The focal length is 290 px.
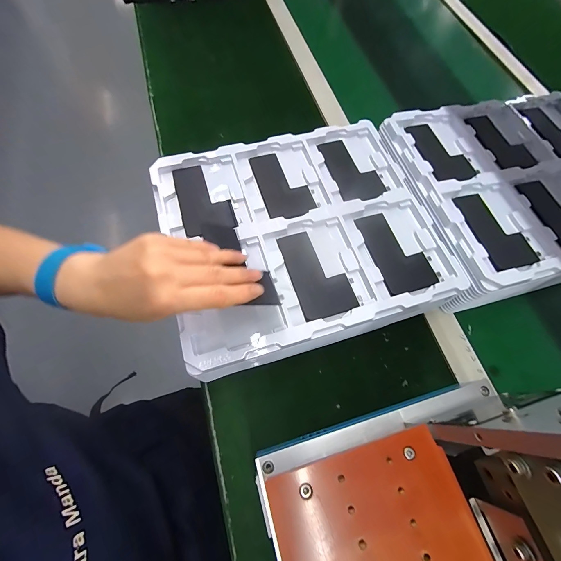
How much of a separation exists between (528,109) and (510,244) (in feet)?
0.910

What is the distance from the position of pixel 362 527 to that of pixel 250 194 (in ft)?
1.140

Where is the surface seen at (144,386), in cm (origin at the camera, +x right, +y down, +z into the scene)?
(-21.9, 17.0, 46.9)

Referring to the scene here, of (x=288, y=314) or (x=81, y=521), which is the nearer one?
(x=81, y=521)

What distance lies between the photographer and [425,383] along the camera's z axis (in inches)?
13.98

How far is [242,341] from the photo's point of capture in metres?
0.301

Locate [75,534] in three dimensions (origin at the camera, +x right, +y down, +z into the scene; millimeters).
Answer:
(-122, 151, 174)

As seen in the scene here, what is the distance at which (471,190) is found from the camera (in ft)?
1.238

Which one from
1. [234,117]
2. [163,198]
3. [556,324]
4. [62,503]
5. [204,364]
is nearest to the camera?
[62,503]

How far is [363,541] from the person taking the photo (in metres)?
0.205

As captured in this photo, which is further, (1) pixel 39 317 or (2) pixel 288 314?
(1) pixel 39 317

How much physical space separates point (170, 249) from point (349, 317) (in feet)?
0.612

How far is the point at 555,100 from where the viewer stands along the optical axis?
0.470 metres

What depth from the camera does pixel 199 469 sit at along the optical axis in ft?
1.184

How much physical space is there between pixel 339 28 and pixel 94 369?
1774 millimetres

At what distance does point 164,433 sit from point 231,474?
132 millimetres

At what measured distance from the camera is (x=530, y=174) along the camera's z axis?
1.304 ft

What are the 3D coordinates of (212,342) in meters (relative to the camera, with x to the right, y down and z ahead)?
(-0.069, 0.064, 0.297)

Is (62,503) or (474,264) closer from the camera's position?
(62,503)

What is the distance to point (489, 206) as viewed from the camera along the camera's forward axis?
0.373 metres

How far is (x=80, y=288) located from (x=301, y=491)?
23.5cm

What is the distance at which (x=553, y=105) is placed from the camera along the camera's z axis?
471 mm

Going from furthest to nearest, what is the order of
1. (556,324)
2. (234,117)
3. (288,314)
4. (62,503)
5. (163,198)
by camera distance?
1. (234,117)
2. (556,324)
3. (163,198)
4. (288,314)
5. (62,503)
